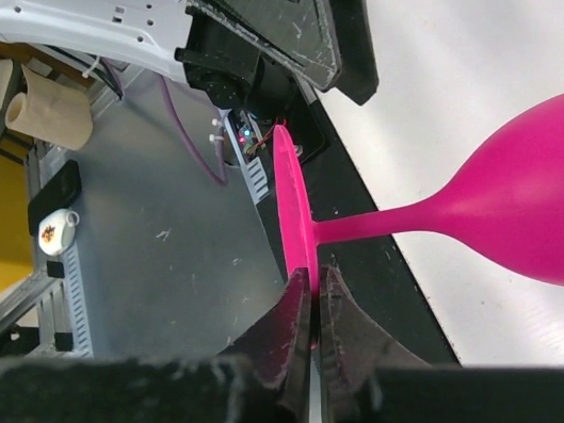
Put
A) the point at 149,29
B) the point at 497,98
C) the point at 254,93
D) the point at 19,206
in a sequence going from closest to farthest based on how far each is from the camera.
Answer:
the point at 497,98 → the point at 149,29 → the point at 254,93 → the point at 19,206

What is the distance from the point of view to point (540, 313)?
0.343m

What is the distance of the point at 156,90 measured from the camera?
738 millimetres

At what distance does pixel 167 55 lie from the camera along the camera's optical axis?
0.454m

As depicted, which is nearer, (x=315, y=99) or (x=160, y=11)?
(x=160, y=11)

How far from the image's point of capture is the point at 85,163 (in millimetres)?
805

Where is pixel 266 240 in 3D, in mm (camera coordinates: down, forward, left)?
(33, 528, 17)

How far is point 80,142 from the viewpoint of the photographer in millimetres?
820

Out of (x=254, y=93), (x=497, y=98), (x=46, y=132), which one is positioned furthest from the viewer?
(x=46, y=132)

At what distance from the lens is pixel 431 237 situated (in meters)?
0.413

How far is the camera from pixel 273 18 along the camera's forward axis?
0.630 feet

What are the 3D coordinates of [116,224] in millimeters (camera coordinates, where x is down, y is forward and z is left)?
(20, 709, 245)

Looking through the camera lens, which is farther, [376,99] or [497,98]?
[376,99]

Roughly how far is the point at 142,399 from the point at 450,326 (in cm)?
39.1

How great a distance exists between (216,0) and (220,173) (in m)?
0.409

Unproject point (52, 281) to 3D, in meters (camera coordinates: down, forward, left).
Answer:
(0.113, 0.763, 0.364)

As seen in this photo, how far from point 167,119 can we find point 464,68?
0.433 metres

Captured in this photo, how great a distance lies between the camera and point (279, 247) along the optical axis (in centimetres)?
51.0

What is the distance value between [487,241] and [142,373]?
142 mm

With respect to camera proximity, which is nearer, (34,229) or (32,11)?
(32,11)

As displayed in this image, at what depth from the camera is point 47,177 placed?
2.853 feet

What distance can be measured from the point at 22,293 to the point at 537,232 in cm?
84.2

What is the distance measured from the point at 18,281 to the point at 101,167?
6.379ft
